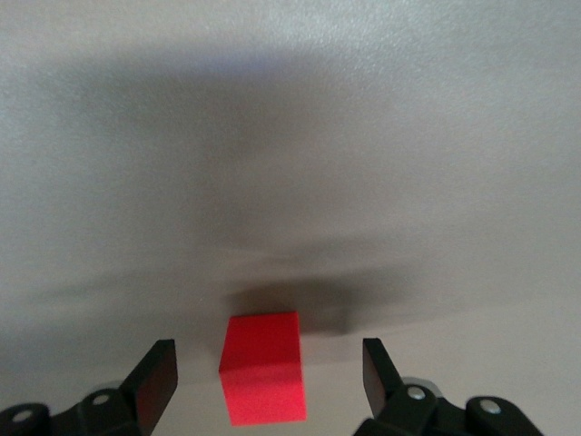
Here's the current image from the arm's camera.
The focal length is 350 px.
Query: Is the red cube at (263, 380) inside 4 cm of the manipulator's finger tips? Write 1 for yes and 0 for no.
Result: 1
